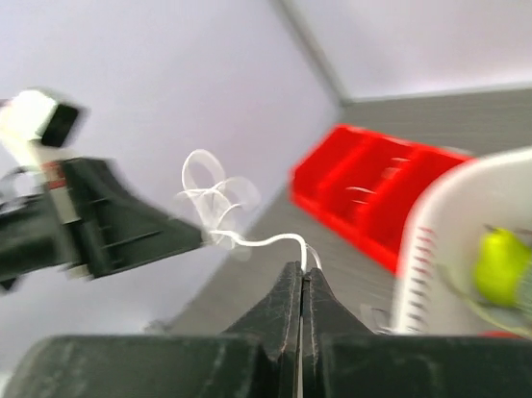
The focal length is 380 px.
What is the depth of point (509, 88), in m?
0.649
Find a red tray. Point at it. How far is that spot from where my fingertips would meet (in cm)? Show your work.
Where the fingertips would meet: at (302, 276), depth ~ 14.9 cm
Red tray: at (360, 183), depth ~ 66.1 cm
Ahead = object depth - fingertip depth = 66.1 - 14.9 = 51.2 cm
Right of the fingertips ~ 9.2 cm
Down from the fingertips ~ -10.1 cm
Total distance = sqrt(ahead**2 + right**2 + down**2) = sqrt(51.2**2 + 9.2**2 + (-10.1)**2) = 53.0 cm
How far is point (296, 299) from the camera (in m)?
0.107
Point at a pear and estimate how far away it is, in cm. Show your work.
Position in the image: (501, 264)
Edges: (488, 300), (512, 232)
Apparent size = sqrt((512 - 488)**2 + (300 - 232)**2) = 72 px
Actual size ~ 7.6 cm
Depth = focal length * actual size / apparent size = 380 * 7.6 / 72 = 40.1 cm
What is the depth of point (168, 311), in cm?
84.8
